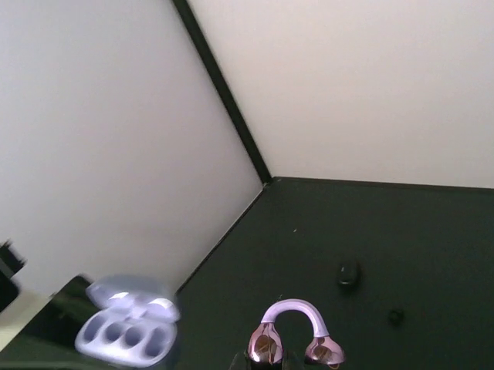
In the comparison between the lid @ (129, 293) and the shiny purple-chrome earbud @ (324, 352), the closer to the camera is the shiny purple-chrome earbud.
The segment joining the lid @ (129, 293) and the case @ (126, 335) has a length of 2.4 cm.
